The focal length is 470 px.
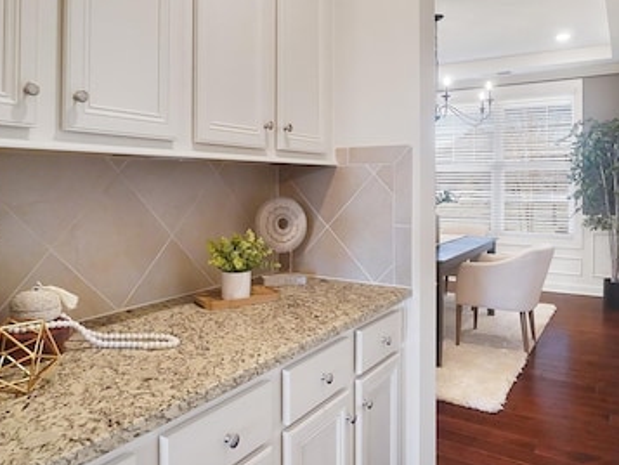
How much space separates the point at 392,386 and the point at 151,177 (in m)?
1.12

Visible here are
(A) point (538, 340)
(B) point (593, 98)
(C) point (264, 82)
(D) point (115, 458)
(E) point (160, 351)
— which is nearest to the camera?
(D) point (115, 458)

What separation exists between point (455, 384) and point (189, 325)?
7.00 feet

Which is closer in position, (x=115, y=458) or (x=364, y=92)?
(x=115, y=458)

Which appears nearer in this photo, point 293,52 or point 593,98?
point 293,52

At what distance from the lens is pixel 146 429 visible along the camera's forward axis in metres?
0.88

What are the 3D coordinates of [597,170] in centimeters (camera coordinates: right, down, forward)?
(295, -64, 457)

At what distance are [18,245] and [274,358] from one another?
2.49 feet

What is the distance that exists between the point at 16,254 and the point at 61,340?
31cm

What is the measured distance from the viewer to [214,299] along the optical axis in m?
1.63

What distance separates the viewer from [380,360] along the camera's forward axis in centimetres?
162

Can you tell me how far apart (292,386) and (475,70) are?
5152 mm

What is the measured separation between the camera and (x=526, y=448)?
2317 millimetres

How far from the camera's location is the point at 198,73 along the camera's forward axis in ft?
4.36

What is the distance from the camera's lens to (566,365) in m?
3.26

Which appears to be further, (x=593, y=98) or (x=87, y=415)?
(x=593, y=98)

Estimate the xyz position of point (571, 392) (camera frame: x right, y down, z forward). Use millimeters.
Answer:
(1590, 956, 2851)

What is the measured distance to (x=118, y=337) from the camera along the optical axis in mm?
1224

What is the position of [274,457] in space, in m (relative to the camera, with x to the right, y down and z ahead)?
(-0.08, 0.54, 1.21)

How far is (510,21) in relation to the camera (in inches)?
154

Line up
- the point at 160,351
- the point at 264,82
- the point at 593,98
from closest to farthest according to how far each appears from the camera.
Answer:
the point at 160,351 < the point at 264,82 < the point at 593,98

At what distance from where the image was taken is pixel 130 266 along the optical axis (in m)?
1.58

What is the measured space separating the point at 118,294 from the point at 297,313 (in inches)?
22.6
